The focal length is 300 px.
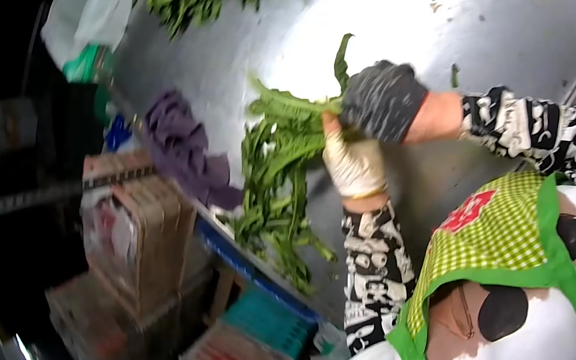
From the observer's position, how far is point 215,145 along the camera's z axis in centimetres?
62.6

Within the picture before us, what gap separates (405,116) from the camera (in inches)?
11.40

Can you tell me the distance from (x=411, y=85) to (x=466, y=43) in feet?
0.704

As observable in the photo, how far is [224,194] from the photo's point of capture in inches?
25.17

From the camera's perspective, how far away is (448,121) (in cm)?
28.0

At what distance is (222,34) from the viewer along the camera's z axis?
564mm

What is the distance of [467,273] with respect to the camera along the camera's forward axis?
0.206 m

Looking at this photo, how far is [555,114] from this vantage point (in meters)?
0.222

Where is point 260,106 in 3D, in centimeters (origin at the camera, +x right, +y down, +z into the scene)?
(-4.1, -10.2, 41.4)

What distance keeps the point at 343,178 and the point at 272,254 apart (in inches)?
12.33

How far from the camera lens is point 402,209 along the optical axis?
0.540m

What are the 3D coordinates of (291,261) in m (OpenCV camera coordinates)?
(0.002, 0.164, 0.595)

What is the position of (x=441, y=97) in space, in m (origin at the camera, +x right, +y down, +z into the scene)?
(0.168, -0.091, 0.291)

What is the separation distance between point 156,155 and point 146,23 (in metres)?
0.333

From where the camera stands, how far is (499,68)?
0.367 metres
